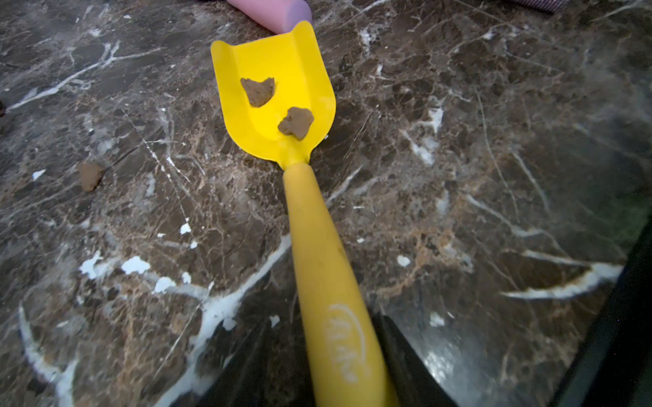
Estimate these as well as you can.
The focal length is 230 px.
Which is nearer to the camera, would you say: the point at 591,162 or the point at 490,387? The point at 490,387
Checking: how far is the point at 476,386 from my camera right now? About 0.091m
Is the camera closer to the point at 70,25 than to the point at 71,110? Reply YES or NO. NO
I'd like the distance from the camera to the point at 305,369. About 0.095m
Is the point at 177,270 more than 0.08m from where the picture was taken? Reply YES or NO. YES
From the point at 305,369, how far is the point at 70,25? About 0.339m
